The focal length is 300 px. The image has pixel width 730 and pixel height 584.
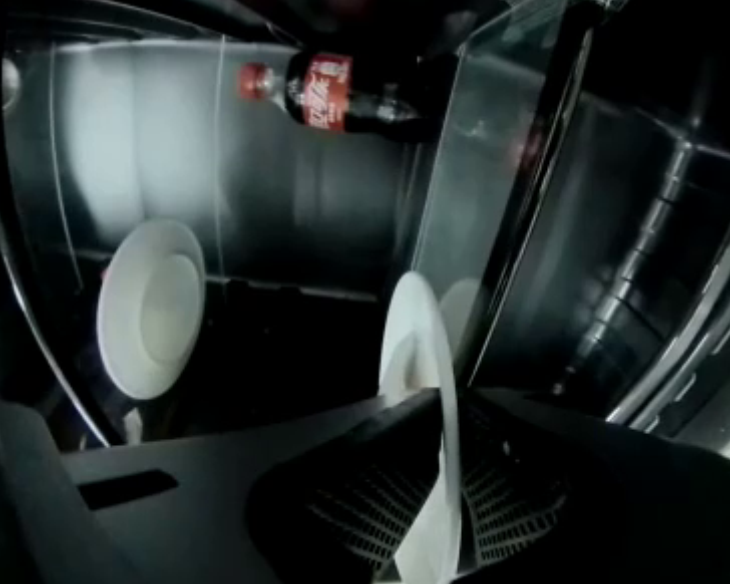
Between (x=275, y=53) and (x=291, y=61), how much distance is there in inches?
2.89

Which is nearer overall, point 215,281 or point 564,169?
point 564,169

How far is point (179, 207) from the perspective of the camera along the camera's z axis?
0.321m

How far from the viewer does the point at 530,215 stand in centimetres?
6.2

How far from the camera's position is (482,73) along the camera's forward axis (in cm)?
10.6

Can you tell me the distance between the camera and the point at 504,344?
261 millimetres

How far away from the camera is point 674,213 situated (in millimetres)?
147

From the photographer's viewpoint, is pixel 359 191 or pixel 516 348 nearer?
pixel 516 348

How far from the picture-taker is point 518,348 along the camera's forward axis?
262 mm

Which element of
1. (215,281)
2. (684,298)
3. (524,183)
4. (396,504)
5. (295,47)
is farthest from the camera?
(215,281)

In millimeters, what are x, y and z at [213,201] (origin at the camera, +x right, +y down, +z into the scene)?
(-166, -91, 317)

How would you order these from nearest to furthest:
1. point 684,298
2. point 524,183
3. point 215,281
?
point 524,183 < point 684,298 < point 215,281

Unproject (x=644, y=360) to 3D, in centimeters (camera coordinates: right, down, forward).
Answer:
(22.4, 6.7, 18.4)

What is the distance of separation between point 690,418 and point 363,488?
0.787ft

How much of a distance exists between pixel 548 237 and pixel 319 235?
0.237m

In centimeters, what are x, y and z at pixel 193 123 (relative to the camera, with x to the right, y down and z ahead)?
(-17.9, -15.8, 27.0)

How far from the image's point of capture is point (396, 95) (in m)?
0.190

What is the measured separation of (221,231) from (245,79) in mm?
180

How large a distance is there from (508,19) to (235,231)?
0.328 metres

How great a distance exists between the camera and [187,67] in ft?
0.780

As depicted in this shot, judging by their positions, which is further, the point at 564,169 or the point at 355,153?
the point at 355,153

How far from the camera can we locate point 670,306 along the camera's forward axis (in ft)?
0.520

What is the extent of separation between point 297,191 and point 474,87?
230 mm
